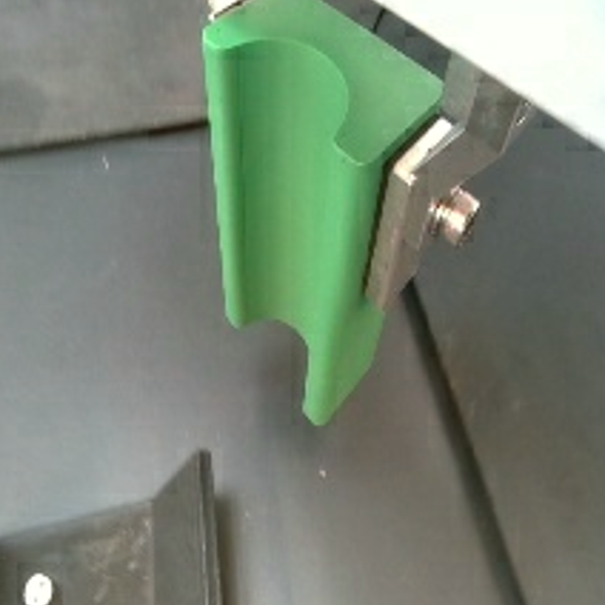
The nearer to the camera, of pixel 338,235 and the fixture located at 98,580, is pixel 338,235.
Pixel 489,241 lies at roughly 230 millimetres from the camera.
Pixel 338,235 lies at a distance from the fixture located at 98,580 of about 154 millimetres.
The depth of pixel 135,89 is 312 millimetres.
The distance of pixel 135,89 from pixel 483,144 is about 279 millimetres.
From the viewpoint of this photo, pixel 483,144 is 101 millimetres away.
